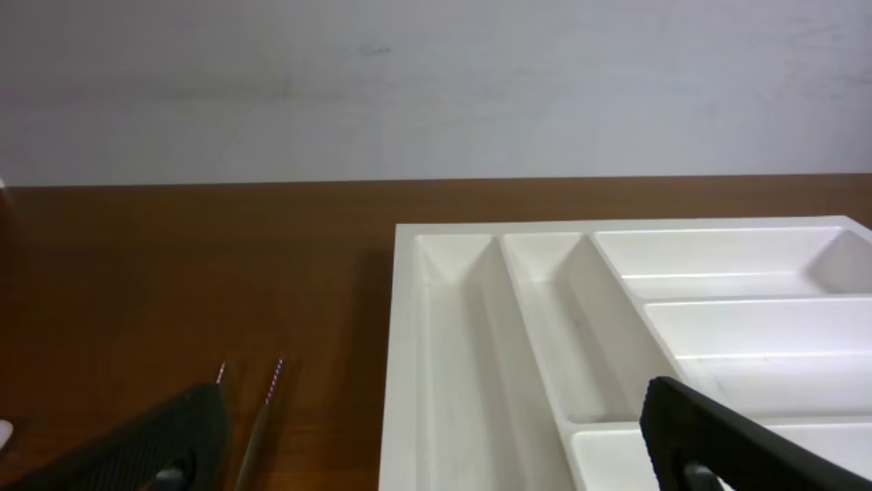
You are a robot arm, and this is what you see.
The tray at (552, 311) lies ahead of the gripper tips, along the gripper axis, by 24.2 cm.
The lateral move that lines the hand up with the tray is 9.7 cm to the right.
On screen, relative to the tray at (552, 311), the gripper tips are lower.
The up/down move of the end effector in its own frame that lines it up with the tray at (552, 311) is 14.3 cm down.
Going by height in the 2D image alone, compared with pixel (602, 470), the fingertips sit higher.
